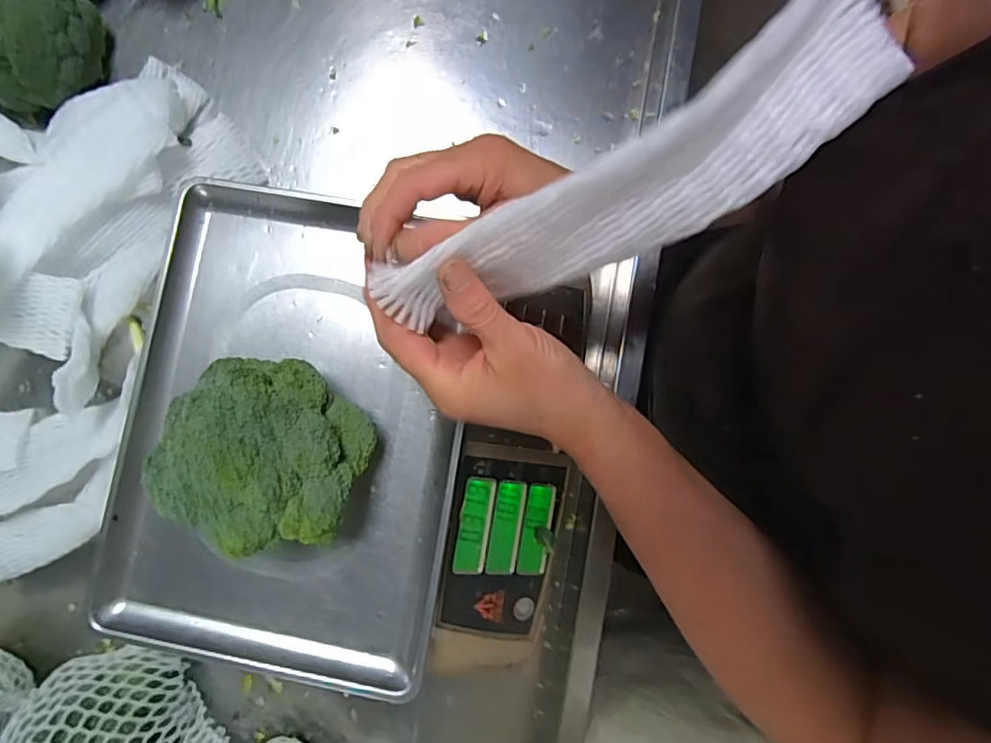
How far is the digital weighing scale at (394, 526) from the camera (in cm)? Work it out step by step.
Opposite edges: (352, 205), (247, 667)
Physical size ≈ 37.1 cm
Size in the image = √((352 − 247)² + (667 − 205)²) = 474 px
Focal length ≈ 550 px
Depth = focal length × physical size / size in the image = 550 × 37.1 / 474 = 43.0 cm
